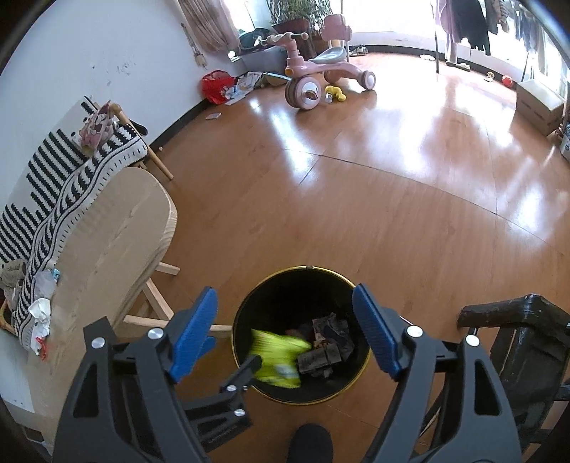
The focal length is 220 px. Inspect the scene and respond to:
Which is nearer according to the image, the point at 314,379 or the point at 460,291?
the point at 314,379

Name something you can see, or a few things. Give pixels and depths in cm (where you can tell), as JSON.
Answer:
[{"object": "striped black-and-white cloth", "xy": [71, 177]}, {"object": "pink tricycle", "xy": [311, 81], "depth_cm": 107.8}, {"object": "wrapper", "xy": [281, 360]}, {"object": "table", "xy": [118, 232], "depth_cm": 31.8}]

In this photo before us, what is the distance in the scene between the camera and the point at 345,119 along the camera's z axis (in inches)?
41.33

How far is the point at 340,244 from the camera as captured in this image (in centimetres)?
66.7

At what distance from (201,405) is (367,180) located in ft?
2.710

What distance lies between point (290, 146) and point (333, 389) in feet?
3.346

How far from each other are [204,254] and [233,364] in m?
0.437

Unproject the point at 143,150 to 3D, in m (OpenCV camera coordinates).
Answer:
(-0.787, -0.455, 0.957)

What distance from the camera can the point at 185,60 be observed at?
1.446 metres

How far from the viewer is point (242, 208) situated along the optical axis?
887 mm

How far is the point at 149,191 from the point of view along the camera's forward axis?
0.351 m

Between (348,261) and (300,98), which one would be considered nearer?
(348,261)

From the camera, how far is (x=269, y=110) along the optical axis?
53.80 inches

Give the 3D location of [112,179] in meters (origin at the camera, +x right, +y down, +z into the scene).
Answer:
(-0.546, -0.167, 0.508)

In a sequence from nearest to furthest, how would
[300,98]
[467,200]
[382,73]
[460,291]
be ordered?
[460,291] < [467,200] < [300,98] < [382,73]

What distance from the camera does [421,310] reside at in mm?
481

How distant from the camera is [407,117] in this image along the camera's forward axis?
0.941 meters

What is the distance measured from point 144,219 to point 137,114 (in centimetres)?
182.2
